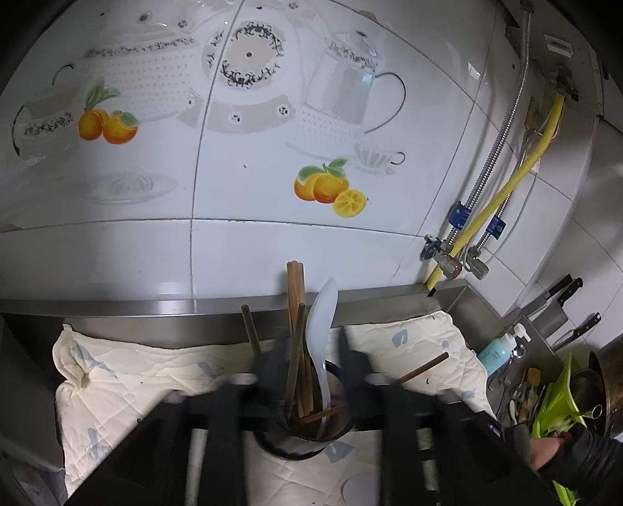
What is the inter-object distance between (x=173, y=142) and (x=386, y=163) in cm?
23.1

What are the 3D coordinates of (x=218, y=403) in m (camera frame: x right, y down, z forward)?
(-0.032, 0.045, 0.068)

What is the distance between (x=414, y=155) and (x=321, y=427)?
1.160ft

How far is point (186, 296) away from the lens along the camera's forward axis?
0.268 meters

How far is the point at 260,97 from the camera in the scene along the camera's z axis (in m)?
0.164

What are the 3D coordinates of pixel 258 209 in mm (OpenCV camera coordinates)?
(-55, -62, 238)

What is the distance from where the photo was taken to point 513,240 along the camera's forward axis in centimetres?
44.0

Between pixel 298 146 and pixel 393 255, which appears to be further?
pixel 393 255

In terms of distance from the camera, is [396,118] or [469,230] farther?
[469,230]

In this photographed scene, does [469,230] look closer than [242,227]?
No

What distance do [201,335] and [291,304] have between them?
13.8 cm

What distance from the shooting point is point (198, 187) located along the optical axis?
196 mm

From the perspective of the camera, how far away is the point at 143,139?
14.3 cm

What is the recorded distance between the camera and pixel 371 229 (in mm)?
321

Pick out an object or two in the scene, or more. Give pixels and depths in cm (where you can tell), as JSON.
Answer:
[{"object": "white rice paddle", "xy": [321, 323], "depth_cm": 23.4}, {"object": "steel ledge", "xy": [156, 308], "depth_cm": 24.1}, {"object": "black utensil holder", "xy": [339, 428], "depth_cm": 21.5}, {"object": "green rack", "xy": [561, 393]}, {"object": "quilted cloth", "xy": [136, 382], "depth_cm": 24.4}, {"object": "blue bottle", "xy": [497, 348], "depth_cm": 42.3}]

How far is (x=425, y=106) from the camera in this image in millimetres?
219

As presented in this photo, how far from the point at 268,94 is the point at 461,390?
589 millimetres

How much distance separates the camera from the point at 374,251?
1.157 feet
